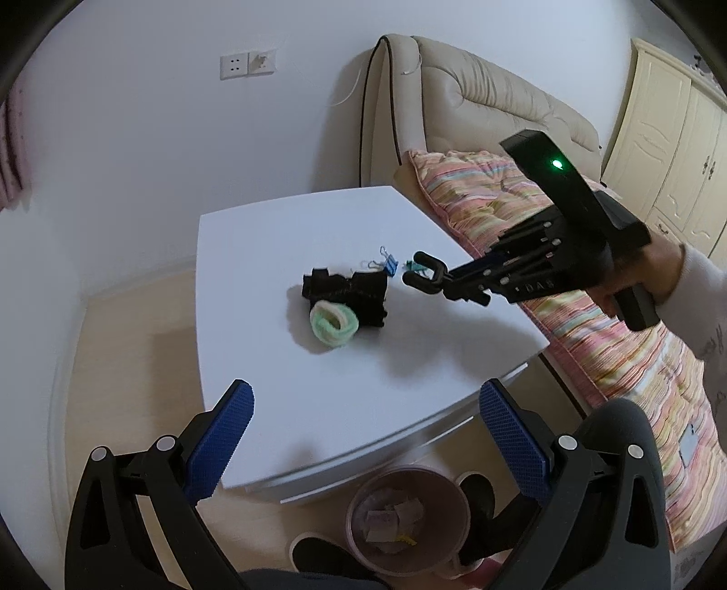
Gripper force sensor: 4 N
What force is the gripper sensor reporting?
4 N
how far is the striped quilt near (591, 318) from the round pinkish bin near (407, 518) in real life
Somewhere around 551 millimetres.
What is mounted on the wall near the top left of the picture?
Electrical wall plates
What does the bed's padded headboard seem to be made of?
It seems to be covered in leather or imitation leather.
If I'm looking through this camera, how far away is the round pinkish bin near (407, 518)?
Maybe 465 millimetres.
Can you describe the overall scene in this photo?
A bedroom is seen from above, with a white surface holding a few small items next to a bed with colourful striped bedding. A person's hand on the right holds a black gripper device over the surface, and two more black jaws with blue pads show at the bottom. A cream wardrobe stands in the far right corner.
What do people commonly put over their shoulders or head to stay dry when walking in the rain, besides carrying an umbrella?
A raincoat or poncho
